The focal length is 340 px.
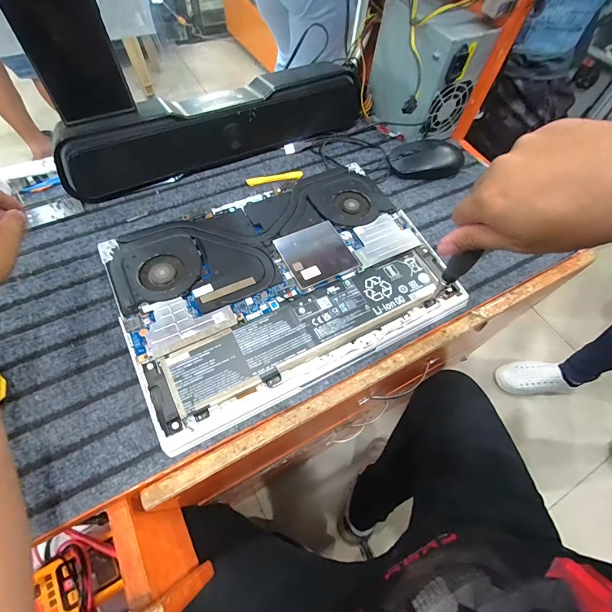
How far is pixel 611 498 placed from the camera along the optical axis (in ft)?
3.30

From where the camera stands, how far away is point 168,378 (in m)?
0.32

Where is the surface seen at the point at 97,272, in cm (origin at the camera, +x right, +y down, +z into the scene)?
(-24.2, -3.9, 39.2)

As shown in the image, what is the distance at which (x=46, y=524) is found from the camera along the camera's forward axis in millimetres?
273

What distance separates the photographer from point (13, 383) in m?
0.32

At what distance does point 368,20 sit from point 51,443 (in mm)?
670

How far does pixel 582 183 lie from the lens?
0.19m

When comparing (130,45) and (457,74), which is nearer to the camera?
(457,74)

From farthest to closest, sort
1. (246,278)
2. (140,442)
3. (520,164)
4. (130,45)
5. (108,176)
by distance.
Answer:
1. (130,45)
2. (108,176)
3. (246,278)
4. (140,442)
5. (520,164)

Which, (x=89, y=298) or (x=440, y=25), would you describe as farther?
(x=440, y=25)

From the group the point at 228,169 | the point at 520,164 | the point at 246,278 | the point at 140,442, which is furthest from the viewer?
the point at 228,169

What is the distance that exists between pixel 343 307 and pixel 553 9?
621mm

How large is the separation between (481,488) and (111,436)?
519 mm

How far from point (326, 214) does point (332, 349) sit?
181 mm

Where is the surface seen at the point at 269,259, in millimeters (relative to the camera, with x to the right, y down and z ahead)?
(-42, -54, 388)

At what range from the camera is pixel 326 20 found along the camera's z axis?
36.35 inches

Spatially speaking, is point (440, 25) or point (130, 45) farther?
point (130, 45)

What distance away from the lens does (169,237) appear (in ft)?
1.29

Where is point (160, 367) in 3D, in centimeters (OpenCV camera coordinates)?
(-13.8, 5.9, 32.0)

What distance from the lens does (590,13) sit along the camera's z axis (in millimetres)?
581

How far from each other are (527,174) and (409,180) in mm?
303

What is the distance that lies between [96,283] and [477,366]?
1.17 metres

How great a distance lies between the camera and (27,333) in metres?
0.35
